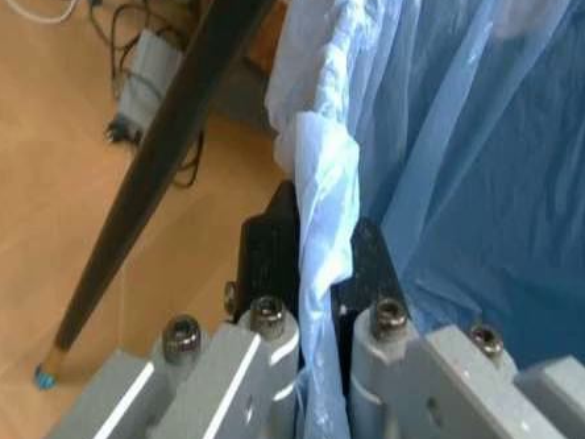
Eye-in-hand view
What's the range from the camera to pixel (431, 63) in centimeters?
18.4 cm.
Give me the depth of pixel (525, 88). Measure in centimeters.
19.4 cm.
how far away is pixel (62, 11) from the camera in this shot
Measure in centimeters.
101.2 cm.
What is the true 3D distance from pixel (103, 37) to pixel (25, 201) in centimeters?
42.5 cm.
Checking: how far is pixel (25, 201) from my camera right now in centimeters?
78.5 cm.
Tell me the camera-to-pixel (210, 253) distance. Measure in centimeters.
98.9 cm.
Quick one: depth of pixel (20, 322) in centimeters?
70.2 cm.
